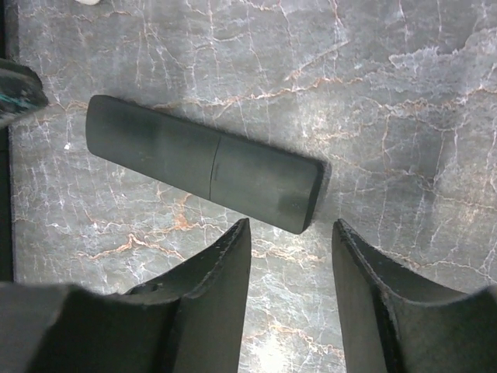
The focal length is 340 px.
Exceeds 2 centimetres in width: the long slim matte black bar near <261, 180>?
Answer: Yes.
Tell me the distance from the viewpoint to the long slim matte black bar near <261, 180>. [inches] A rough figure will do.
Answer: About 7 inches.
